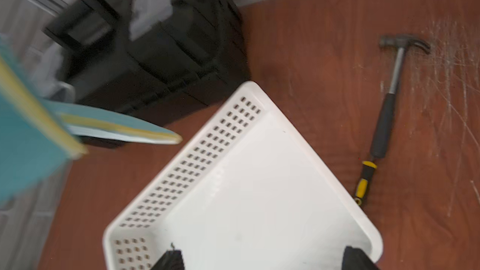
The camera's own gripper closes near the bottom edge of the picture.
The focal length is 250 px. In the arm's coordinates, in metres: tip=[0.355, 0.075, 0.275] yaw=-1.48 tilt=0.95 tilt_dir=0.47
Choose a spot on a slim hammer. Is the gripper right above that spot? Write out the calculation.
Slim hammer: at (385, 113)
Going straight down, the gripper lands at: (362, 244)
Gap right in the image ≈ 0.052 m
Gap up in the image ≈ 0.147 m
Image right, in the arm's axes = (cos(yaw), sin(yaw)) = (cos(-1.48), sin(-1.48)) = (0.091, -0.996)
Image up, in the arm's axes = (-sin(yaw), cos(yaw)) = (0.996, 0.091)
Move = gap right × image right + gap up × image up = 0.052 × (0.091, -0.996) + 0.147 × (0.996, 0.091) = (0.151, -0.038) m
Target = tip + move = (0.355, 0.075) + (0.151, -0.038) = (0.506, 0.037) m
Length of the move = √(0.151² + (-0.038)²) = 0.156 m
Lined up (within 0.02 m)? 0.156 ≥ 0.02, so no
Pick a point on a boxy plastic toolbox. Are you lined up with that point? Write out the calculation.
Boxy plastic toolbox: at (165, 56)
Going straight down, the gripper lands at: (362, 244)
Gap right in the image ≈ -0.210 m
Gap up in the image ≈ 0.225 m
Image right, in the arm's axes = (cos(yaw), sin(yaw)) = (cos(-1.48), sin(-1.48)) = (0.091, -0.996)
Image up, in the arm's axes = (-sin(yaw), cos(yaw)) = (0.996, 0.091)
Move = gap right × image right + gap up × image up = -0.210 × (0.091, -0.996) + 0.225 × (0.996, 0.091) = (0.205, 0.230) m
Target = tip + move = (0.355, 0.075) + (0.205, 0.230) = (0.560, 0.305) m
Length of the move = √(0.205² + 0.230²) = 0.308 m
Lined up (within 0.02 m)? 0.308 ≥ 0.02, so no
